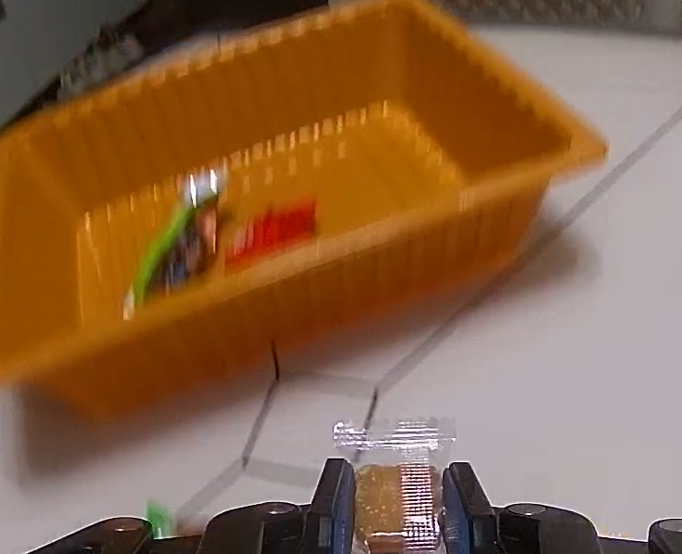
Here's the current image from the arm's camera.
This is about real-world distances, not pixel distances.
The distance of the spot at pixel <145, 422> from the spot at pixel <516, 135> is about 20.9 cm.
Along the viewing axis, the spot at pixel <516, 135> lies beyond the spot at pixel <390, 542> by 18.3 cm.
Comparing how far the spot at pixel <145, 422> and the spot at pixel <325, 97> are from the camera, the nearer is the spot at pixel <145, 422>.
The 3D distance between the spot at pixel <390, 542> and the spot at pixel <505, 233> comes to 20.0 cm.
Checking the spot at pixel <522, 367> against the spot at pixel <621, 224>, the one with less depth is the spot at pixel <522, 367>.
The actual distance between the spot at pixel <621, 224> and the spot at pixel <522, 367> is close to 10.2 cm.
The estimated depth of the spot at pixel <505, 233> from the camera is 29.9 cm.
